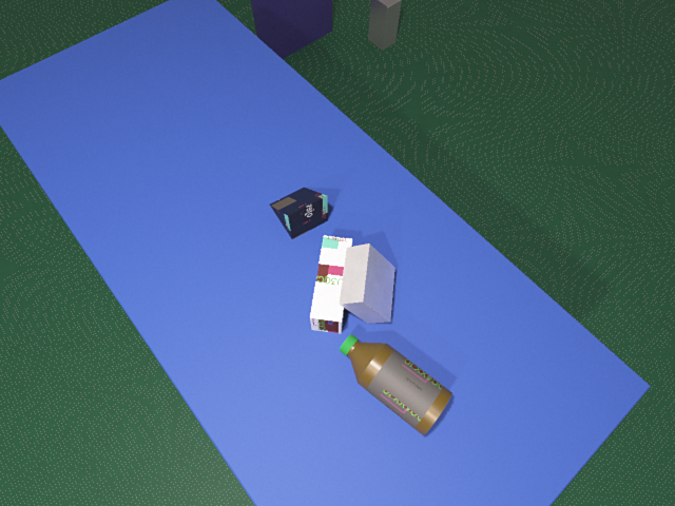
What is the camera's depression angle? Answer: 63°.
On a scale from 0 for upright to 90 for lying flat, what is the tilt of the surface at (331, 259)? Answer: 90°.
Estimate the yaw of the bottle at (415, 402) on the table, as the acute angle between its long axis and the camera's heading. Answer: 52°.
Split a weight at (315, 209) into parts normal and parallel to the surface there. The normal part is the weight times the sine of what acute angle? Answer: 1°.
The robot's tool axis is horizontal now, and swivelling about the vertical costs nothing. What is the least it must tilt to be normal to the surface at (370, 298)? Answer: 33°.
